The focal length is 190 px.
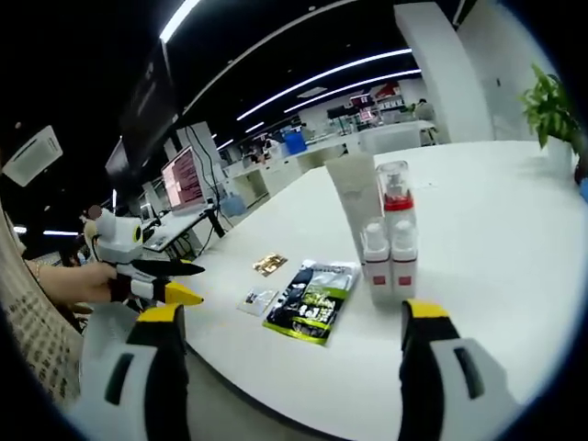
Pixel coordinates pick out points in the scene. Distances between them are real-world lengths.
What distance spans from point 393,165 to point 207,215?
0.608 metres

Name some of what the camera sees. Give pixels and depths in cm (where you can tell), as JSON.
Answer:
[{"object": "red band", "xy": [399, 204]}, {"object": "tall white tube", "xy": [354, 197], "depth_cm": 22.5}]

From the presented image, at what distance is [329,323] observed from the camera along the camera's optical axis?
227mm

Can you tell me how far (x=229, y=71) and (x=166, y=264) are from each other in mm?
3633

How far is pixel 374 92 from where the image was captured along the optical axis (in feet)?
15.254

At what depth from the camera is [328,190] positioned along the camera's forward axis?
2.417 ft

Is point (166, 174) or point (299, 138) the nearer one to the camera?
point (166, 174)

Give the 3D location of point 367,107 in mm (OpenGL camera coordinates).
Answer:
(1874, 2844, -3993)

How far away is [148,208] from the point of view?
1.263m

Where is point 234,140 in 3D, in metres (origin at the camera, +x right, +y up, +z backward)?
(-1.760, 2.429, -5.333)

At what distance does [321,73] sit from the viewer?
3545 mm

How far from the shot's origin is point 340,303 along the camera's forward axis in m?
0.251

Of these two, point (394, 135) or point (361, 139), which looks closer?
point (394, 135)

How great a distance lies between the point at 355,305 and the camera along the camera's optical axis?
242 mm

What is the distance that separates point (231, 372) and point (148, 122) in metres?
0.758

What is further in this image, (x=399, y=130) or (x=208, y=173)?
(x=208, y=173)

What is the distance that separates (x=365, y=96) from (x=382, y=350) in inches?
204.68

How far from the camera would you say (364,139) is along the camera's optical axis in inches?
45.97
